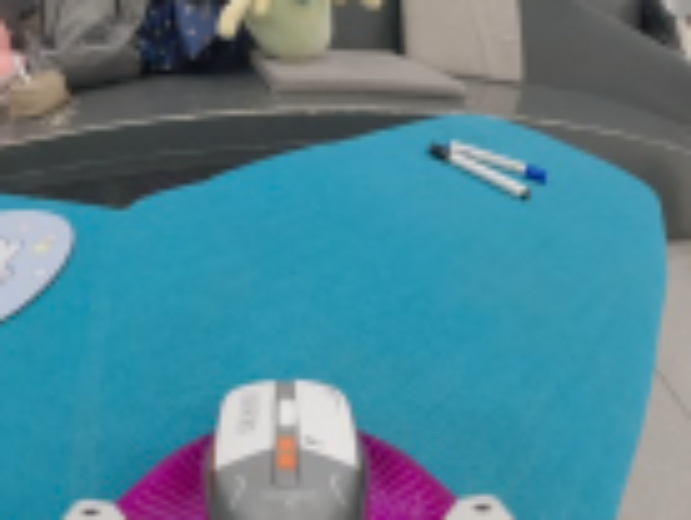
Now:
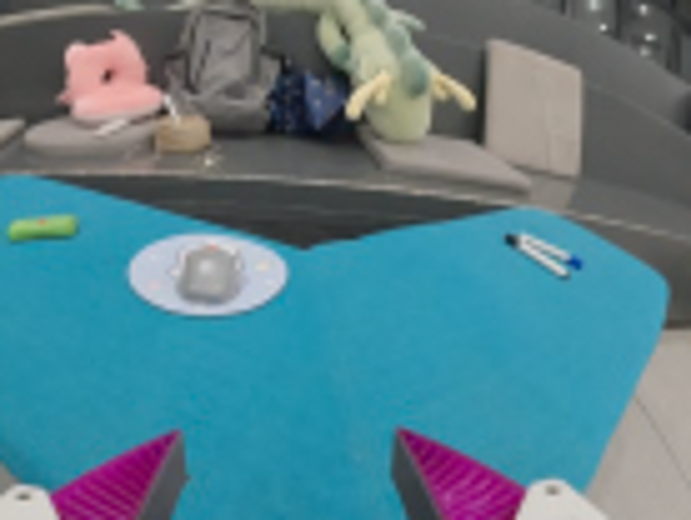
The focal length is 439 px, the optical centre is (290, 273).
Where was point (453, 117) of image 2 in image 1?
[360, 23]
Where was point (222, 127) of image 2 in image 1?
[85, 78]
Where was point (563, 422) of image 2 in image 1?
[547, 483]
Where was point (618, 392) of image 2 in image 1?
[636, 386]
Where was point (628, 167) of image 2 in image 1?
[578, 71]
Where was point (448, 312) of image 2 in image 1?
[324, 278]
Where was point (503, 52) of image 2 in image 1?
out of view
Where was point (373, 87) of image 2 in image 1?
out of view
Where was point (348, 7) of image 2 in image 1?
out of view
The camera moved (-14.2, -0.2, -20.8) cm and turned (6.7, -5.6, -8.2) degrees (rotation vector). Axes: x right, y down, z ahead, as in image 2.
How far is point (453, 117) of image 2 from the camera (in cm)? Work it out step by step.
Same point in image 1: (360, 23)
Lens distortion: too large to triangulate
Depth by eye ~ 144.4 cm
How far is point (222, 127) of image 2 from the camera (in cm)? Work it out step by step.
Same point in image 1: (85, 78)
Lens distortion: too large to triangulate
Depth by eye ~ 122.6 cm
